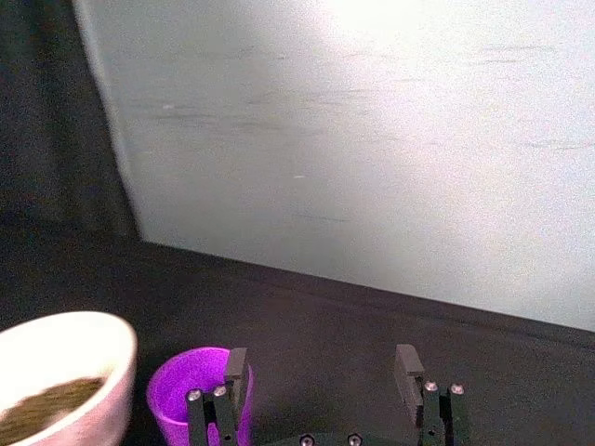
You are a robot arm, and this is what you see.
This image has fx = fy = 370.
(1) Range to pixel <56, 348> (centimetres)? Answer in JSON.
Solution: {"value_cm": 31.4}
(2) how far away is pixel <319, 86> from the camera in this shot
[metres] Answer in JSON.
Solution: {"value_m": 0.693}
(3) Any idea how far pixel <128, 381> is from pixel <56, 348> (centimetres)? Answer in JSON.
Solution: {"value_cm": 9.2}
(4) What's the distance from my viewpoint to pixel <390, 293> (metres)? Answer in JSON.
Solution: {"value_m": 0.465}
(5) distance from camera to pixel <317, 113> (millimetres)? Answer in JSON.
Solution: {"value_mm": 715}
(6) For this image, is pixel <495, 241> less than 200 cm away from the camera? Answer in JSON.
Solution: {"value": true}
